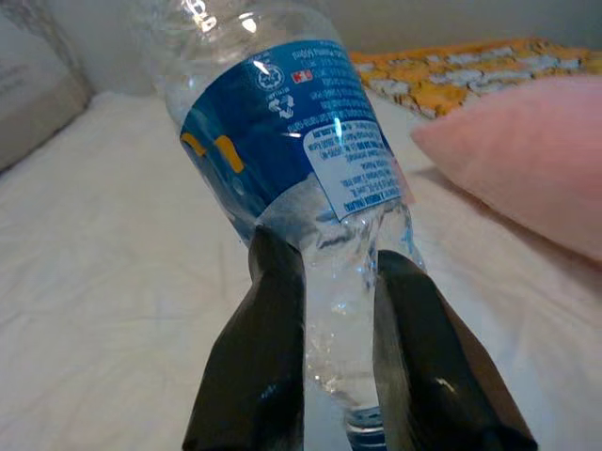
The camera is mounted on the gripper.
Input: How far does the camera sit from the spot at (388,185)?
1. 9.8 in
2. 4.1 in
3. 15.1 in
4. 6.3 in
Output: 2
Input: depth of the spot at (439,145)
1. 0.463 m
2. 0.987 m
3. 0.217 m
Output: 1
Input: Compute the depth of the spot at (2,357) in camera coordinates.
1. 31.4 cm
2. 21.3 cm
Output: 1
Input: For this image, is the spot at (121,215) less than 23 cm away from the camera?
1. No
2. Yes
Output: 1
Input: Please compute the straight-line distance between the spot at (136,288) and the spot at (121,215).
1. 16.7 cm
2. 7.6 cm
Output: 1
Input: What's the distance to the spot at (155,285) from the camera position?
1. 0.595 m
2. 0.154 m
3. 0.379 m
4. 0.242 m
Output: 3
